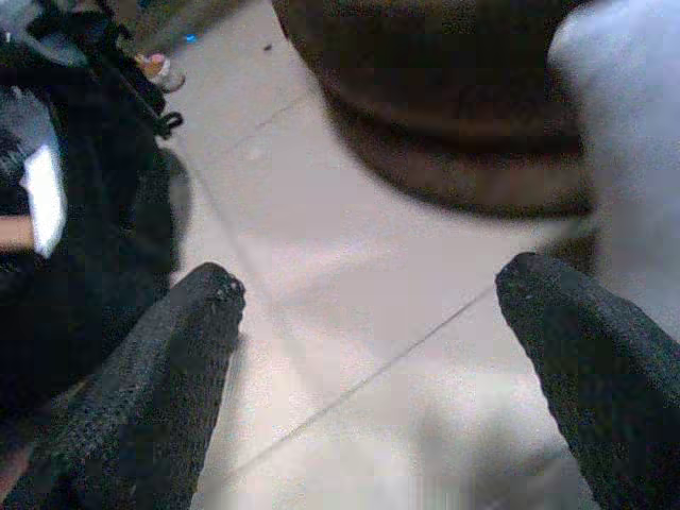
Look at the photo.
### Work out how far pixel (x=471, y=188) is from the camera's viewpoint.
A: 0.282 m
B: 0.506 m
B

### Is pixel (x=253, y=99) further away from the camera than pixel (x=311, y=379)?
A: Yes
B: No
A

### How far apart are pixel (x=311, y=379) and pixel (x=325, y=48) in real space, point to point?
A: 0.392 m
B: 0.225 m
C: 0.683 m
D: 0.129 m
A

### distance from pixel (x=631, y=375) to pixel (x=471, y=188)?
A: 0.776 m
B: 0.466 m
B

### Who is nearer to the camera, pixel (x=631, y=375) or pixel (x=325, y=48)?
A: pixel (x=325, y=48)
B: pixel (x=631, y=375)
B

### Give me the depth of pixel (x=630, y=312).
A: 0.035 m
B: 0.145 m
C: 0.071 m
C

